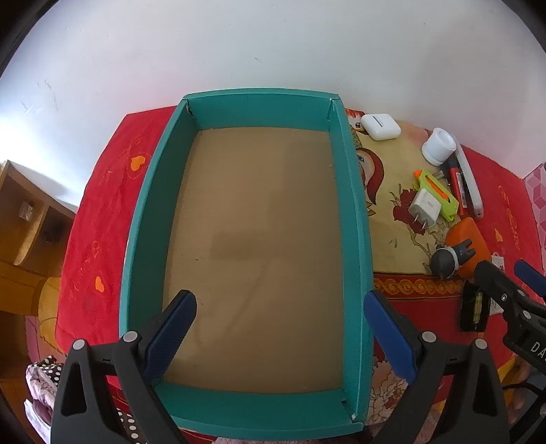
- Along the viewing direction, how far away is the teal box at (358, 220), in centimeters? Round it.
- about 15 centimeters
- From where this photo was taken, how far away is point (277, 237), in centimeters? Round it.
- about 20 centimeters
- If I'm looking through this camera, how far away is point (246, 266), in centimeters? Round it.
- about 19 centimeters
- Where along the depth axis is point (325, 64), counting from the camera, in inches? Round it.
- about 8 inches
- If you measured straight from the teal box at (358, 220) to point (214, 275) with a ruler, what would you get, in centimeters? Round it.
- about 13 centimeters
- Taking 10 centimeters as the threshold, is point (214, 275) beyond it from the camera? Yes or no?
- yes
